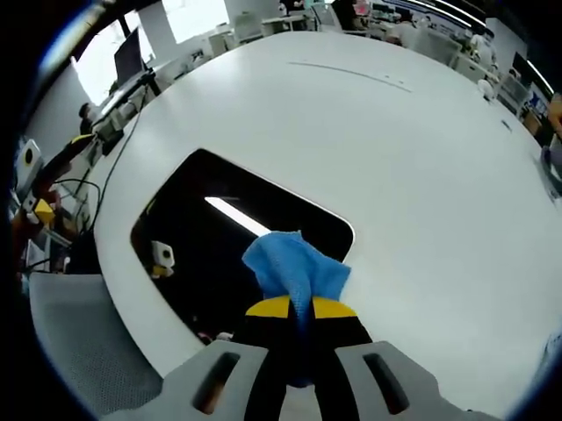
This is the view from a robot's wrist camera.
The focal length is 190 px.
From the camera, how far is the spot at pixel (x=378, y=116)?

Estimated at 21.5 centimeters.

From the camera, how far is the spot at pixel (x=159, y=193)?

Estimated at 19.5 centimeters.

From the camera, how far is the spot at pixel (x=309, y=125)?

Estimated at 21.5 centimeters.

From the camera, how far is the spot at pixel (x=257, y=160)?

Estimated at 19.8 centimeters.

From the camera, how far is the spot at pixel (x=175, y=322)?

Estimated at 12.9 centimeters.

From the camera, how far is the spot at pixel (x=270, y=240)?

Estimated at 12.8 centimeters.

